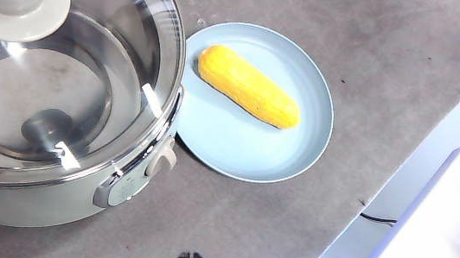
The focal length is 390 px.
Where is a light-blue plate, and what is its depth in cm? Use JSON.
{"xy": [252, 147], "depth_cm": 44.2}
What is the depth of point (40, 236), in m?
0.37
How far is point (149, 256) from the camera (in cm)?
38.8
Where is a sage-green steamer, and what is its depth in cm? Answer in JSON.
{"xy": [46, 198], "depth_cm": 27.5}
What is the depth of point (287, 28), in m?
0.51
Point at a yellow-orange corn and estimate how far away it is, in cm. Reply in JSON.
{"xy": [246, 84], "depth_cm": 43.1}
